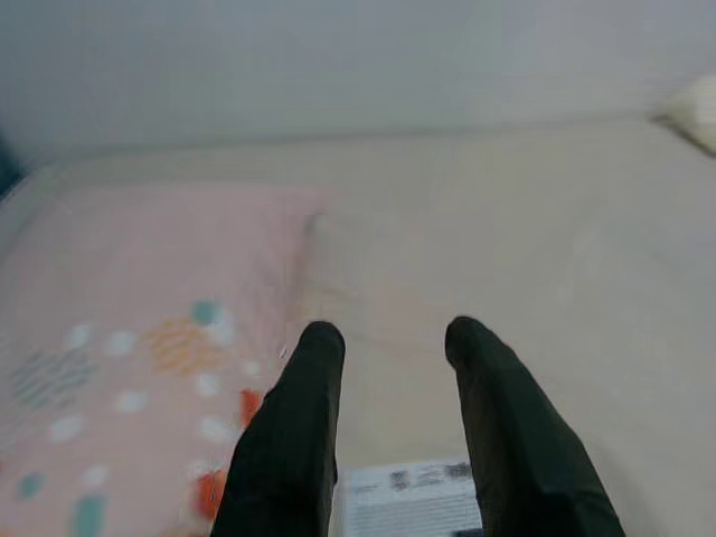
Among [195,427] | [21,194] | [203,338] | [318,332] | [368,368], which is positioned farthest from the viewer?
[21,194]

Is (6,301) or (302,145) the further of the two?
(302,145)

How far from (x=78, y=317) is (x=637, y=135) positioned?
36.11 inches

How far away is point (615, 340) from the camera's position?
505 mm

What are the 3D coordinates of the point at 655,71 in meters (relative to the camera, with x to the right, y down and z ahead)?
(0.536, -0.366, 0.843)

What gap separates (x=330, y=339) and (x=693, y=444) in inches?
18.47

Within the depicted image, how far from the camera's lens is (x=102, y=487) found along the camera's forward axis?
28.0cm

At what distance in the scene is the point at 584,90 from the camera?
84.8 cm

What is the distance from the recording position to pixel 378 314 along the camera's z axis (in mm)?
545

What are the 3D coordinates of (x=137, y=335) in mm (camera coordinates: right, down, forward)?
(-182, 53, 364)

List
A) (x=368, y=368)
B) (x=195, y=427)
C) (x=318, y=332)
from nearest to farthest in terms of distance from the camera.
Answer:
1. (x=318, y=332)
2. (x=195, y=427)
3. (x=368, y=368)

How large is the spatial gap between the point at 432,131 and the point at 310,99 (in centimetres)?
23.4

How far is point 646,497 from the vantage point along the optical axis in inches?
15.30

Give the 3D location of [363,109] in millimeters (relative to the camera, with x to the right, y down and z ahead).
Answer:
(-2, -290, 829)

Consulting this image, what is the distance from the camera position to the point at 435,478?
0.402m

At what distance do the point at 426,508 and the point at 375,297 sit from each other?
0.249 m

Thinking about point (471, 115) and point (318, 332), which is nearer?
point (318, 332)

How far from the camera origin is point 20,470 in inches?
11.06

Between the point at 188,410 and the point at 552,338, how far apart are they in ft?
1.255

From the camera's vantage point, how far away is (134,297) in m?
0.392

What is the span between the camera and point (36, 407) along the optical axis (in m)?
0.312

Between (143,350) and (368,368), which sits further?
(368,368)

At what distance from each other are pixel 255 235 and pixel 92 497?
0.286 m
